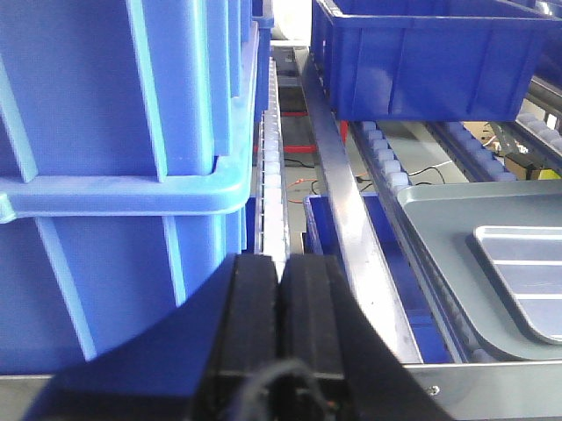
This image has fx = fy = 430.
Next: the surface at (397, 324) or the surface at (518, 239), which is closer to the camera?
It's the surface at (397, 324).
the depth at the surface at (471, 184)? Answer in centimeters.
About 54.2 centimetres from the camera.
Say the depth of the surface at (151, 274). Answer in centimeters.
25.6 centimetres.
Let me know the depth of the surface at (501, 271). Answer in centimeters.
I'd estimate 39.2 centimetres.
